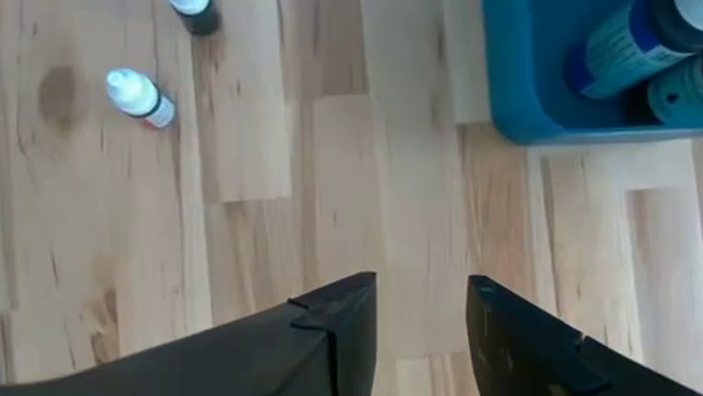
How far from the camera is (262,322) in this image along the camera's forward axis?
0.229ft

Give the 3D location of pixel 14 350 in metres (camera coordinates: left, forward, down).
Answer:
(0.158, 0.236, 0.072)

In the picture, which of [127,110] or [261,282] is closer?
[127,110]

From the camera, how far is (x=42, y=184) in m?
0.243

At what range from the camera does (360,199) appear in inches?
9.82

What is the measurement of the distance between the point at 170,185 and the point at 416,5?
0.157m

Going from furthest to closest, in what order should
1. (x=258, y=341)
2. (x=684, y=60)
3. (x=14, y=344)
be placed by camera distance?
(x=14, y=344) > (x=684, y=60) > (x=258, y=341)

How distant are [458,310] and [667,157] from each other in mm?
145

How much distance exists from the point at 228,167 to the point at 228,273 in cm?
5.2

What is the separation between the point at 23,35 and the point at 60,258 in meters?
0.111

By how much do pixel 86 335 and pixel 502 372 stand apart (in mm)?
221

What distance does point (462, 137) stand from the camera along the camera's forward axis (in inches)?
10.04

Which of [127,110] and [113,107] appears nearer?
[127,110]

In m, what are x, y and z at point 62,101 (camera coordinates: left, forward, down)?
(0.141, 0.247, -0.047)

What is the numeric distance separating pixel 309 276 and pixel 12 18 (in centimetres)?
19.2

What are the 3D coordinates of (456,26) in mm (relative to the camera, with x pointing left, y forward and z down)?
(-57, 260, -91)

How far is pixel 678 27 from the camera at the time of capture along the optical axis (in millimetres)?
181

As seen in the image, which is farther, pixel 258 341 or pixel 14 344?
pixel 14 344

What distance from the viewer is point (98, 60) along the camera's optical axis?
0.820ft

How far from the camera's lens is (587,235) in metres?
0.253

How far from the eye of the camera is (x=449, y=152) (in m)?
0.254

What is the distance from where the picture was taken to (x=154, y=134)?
248 mm

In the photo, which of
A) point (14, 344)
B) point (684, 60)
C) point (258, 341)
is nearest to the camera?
point (258, 341)
